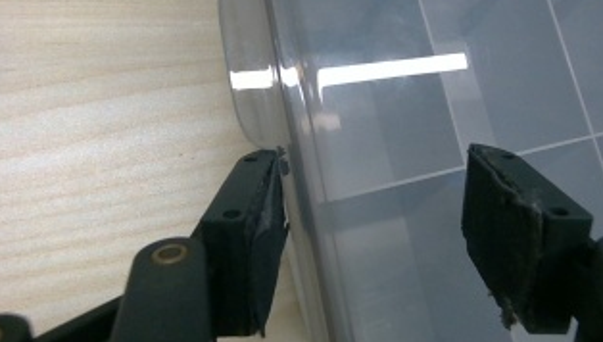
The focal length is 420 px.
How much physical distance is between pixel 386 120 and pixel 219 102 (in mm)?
73

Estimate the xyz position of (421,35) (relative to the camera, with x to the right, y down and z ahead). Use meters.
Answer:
(0.056, -0.063, 0.187)

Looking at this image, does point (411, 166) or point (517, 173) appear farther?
point (411, 166)

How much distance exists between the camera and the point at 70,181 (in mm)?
163

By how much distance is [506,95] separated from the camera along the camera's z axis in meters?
0.190

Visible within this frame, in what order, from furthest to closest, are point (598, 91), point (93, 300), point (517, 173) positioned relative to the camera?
point (598, 91) → point (93, 300) → point (517, 173)

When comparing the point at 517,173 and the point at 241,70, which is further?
the point at 241,70

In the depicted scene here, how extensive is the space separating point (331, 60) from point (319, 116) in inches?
1.01

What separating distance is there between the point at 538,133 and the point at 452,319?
9.6 centimetres

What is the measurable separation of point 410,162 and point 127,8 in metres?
0.137

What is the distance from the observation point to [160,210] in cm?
16.9

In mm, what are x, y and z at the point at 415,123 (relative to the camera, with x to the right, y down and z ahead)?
(51, -21, 182)

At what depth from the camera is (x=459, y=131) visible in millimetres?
184

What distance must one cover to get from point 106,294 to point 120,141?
57 mm

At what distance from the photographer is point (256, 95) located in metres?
0.171

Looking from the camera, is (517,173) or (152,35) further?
(152,35)

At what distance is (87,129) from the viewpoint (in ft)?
0.549

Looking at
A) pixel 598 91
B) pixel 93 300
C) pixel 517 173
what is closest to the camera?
pixel 517 173

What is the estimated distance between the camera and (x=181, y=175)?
0.173m

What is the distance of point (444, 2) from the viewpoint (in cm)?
19.0

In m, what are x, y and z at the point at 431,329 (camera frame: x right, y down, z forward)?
(0.054, 0.065, 0.171)

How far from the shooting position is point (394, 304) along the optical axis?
0.171 metres

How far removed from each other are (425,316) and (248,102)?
0.115 metres
